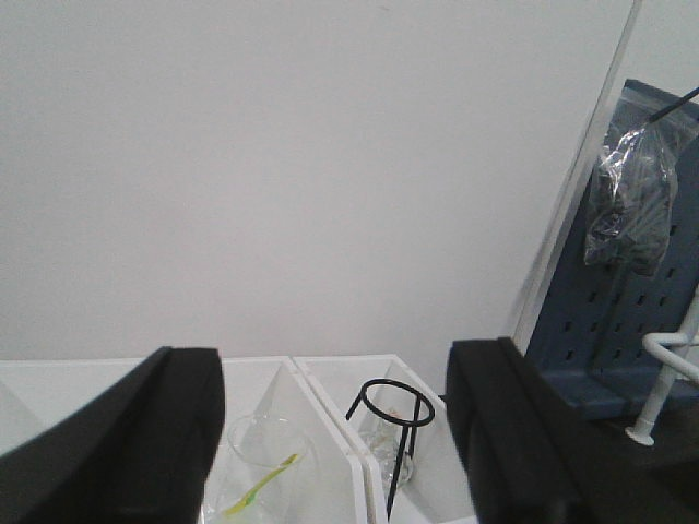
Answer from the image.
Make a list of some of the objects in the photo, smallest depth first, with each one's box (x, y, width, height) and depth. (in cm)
clear plastic cup: [215, 415, 96, 109]; 49.3 cm
yellow-green stick: [224, 453, 74, 63]; 51.1 cm
white plastic bin: [0, 357, 368, 167]; 51.9 cm
black ring-shaped tool: [345, 378, 90, 139]; 52.5 cm
white plastic bin: [294, 355, 183, 169]; 58.4 cm
clear plastic bag: [584, 86, 115, 190]; 79.6 cm
white pipe: [626, 286, 73, 159]; 83.8 cm
dark blue pegboard: [526, 139, 173, 280]; 94.9 cm

